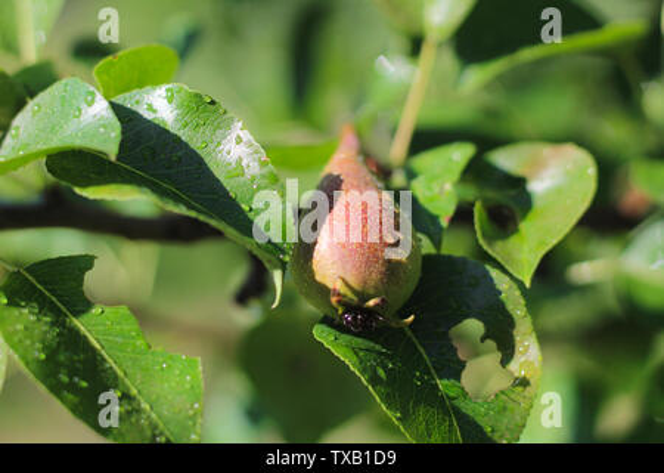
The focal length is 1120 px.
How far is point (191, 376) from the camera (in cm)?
20.2
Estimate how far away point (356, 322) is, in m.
0.201
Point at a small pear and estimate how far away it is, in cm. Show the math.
Pixel: (357, 247)
Edges: (348, 126), (365, 328)
Size in pixels = sqrt((365 - 348)^2 + (328 - 126)^2) = 203 px
Actual size: about 3.7 cm
Distance from the camera = focal length * actual size / size in pixels = 1120 * 3.7 / 203 = 20.4 cm
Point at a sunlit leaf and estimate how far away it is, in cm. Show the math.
Pixel: (438, 365)
Edges: (335, 354), (536, 348)
Size in pixels = sqrt((536 - 335)^2 + (354 - 348)^2) = 201 px
Actual size: about 3.7 cm
Distance from the camera = focal length * actual size / size in pixels = 1120 * 3.7 / 201 = 20.6 cm
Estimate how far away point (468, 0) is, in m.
0.266
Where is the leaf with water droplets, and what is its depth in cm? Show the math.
Pixel: (183, 164)
Edges: (53, 155), (289, 220)
Size in pixels = sqrt((289 - 53)^2 + (220 - 155)^2) = 245 px
Actual size: about 4.3 cm
Distance from the camera = focal length * actual size / size in pixels = 1120 * 4.3 / 245 = 19.7 cm
